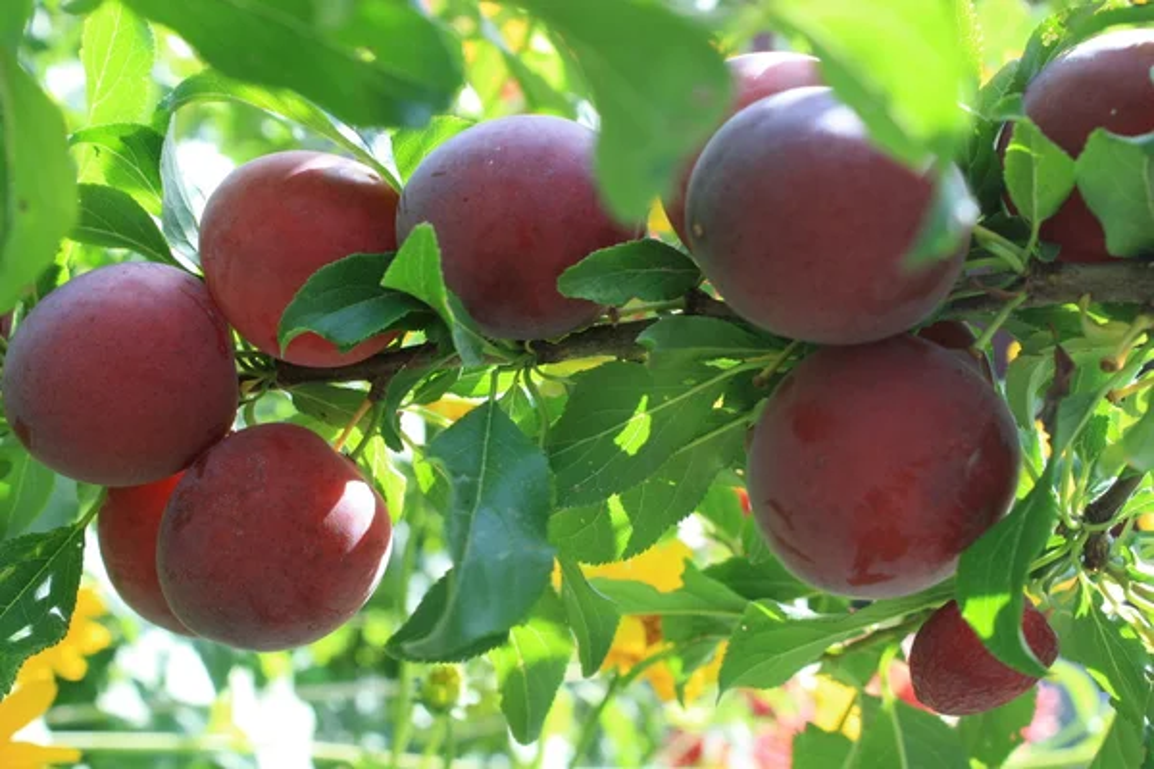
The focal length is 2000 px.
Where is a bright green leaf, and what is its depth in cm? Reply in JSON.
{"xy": [533, 668], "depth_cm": 48.4}
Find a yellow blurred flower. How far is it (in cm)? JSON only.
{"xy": [649, 627], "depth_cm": 64.9}
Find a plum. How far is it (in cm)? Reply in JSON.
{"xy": [812, 223], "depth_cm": 36.5}
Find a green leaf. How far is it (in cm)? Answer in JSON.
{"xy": [489, 531], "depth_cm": 37.3}
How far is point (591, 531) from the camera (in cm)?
45.7
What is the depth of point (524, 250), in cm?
40.5
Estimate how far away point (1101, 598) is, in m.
0.464
